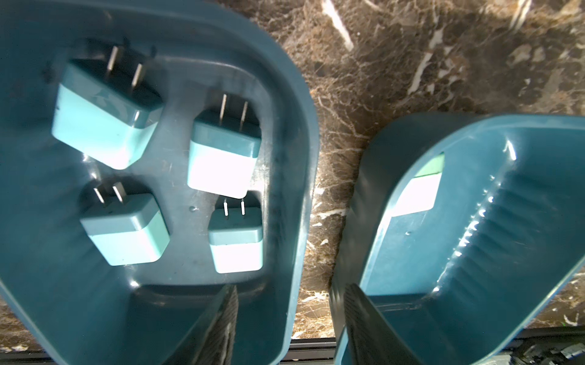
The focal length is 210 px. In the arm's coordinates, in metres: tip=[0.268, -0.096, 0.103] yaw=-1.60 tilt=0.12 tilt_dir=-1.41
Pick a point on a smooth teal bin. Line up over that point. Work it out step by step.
Smooth teal bin: pixel (460, 269)
Going straight down, the gripper lands at: (277, 197)
Offset right in the image ≈ 0.198 m
Offset up in the image ≈ -0.095 m
Image right, in the arm's axes = (cos(yaw), sin(yaw)) = (cos(-1.60), sin(-1.60)) = (-0.029, -1.000)
Image up, in the arm's axes = (-sin(yaw), cos(yaw)) = (1.000, -0.029)
Move = offset right · image right + offset up · image up = 0.198 · (-0.029, -1.000) + (-0.095) · (1.000, -0.029) = (-0.101, -0.195) m
Target = tip + move = (0.268, -0.096) + (-0.101, -0.195) = (0.167, -0.291) m
Distance to move = √((-0.101)² + (-0.195)²) = 0.220 m
Lined up before moving (within 0.02 m)? 0.220 ≥ 0.02, so no
